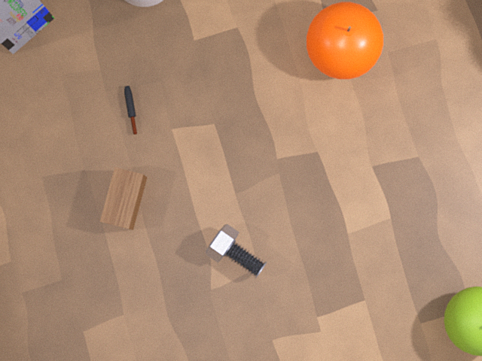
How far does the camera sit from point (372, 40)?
2.383ft

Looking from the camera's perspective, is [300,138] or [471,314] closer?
[471,314]

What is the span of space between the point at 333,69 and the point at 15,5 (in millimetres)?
299

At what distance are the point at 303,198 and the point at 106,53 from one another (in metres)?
0.25

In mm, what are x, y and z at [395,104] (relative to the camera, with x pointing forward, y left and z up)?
(781, -153, 76)

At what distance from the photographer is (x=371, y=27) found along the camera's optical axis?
0.73 meters

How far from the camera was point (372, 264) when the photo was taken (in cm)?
76.5

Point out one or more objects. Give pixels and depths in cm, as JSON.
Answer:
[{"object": "block", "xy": [123, 198], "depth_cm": 75.0}]

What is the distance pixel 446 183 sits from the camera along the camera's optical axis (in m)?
0.77

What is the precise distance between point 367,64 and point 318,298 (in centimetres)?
23.0

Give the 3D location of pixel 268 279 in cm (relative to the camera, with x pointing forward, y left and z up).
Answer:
(76.6, -2.7, -9.7)

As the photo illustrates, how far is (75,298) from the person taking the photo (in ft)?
2.52

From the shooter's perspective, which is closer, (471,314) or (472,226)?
(471,314)

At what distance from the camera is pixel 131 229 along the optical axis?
2.501 ft

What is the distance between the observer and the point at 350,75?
743 mm

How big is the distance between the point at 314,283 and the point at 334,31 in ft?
0.80

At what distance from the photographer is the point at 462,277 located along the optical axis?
0.76m
